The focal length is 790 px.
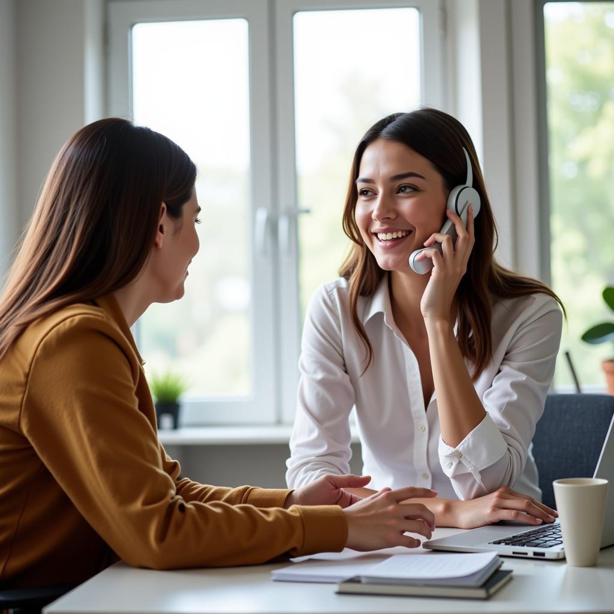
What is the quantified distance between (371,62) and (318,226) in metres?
0.65

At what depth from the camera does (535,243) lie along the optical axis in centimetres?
280

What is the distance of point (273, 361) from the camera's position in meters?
2.95

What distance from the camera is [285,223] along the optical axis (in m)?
2.92

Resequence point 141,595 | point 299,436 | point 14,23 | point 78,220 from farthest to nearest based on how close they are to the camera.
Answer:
point 14,23
point 299,436
point 78,220
point 141,595

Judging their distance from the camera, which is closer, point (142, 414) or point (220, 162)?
point (142, 414)

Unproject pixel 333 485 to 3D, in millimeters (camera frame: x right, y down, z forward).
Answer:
(44, 305, 1342)

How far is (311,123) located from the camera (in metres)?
2.97

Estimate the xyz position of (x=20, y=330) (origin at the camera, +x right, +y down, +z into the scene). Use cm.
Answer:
(-41, 3, 112)

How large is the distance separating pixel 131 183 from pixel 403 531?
2.18 ft

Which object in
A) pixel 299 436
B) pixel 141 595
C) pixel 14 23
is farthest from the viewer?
pixel 14 23

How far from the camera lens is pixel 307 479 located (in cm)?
163

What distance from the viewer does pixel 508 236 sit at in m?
2.78

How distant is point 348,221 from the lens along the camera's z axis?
6.36 ft

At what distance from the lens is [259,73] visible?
9.62ft

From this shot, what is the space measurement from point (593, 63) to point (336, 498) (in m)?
2.30

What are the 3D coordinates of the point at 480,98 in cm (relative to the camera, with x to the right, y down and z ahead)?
(61, -73, 275)

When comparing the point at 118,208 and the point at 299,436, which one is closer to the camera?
the point at 118,208

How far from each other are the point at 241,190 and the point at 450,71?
0.90 m

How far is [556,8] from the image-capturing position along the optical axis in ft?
9.72

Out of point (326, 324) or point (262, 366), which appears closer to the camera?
point (326, 324)

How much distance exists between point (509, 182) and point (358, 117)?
2.06 ft

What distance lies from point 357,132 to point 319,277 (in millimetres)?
571
